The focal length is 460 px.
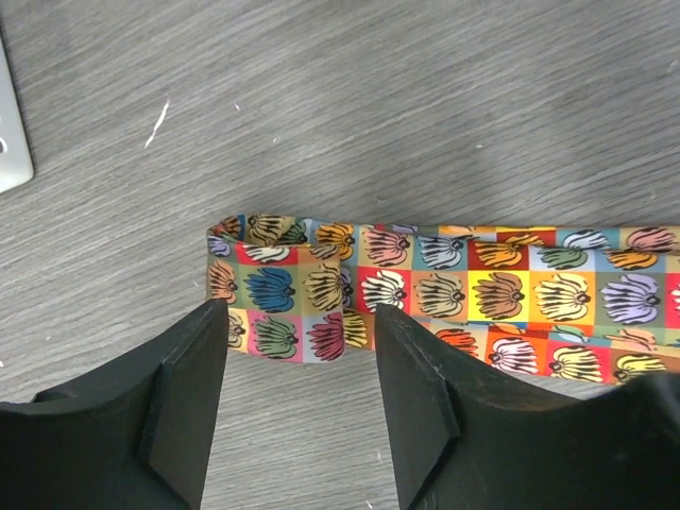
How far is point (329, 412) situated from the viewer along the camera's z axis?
0.679ft

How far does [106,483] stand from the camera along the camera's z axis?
0.058m

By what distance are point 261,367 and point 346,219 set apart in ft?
0.259

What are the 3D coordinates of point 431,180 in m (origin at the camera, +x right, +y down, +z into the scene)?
(0.038, -0.032, 0.196)

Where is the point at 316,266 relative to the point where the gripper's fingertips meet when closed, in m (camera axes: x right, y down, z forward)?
(0.005, -0.015, 0.014)

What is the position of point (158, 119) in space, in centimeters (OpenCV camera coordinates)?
(-8.8, -6.6, 21.7)

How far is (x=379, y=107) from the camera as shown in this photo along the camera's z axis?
19.9 centimetres

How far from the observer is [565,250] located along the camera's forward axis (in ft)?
0.593

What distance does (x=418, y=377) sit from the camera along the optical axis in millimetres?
91

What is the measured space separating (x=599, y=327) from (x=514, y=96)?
0.096 metres

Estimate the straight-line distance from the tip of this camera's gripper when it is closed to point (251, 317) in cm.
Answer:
3.1

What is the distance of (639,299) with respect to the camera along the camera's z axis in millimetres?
174

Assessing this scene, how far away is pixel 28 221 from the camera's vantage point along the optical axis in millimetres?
233

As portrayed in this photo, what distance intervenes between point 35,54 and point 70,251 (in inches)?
4.16

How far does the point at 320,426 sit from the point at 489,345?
83 millimetres

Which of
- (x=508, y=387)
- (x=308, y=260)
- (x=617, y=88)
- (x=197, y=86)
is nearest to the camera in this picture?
(x=508, y=387)

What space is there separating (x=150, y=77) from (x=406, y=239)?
0.485 ft

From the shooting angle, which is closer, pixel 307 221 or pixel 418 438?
pixel 418 438

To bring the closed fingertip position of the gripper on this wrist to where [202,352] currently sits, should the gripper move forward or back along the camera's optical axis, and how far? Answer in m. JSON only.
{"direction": "back", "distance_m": 0.038}

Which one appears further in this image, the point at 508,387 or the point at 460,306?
the point at 460,306

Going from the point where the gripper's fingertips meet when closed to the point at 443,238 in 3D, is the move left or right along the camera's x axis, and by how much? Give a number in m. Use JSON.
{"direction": "right", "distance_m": 0.055}

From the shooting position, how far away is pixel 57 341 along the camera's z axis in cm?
23.2

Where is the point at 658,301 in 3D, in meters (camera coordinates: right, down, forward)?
(0.114, 0.017, 0.173)

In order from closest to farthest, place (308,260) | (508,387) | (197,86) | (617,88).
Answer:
1. (508,387)
2. (308,260)
3. (617,88)
4. (197,86)

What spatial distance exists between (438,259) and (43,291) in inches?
8.00

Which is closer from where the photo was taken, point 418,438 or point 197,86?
point 418,438

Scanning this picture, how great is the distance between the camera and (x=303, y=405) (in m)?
0.209
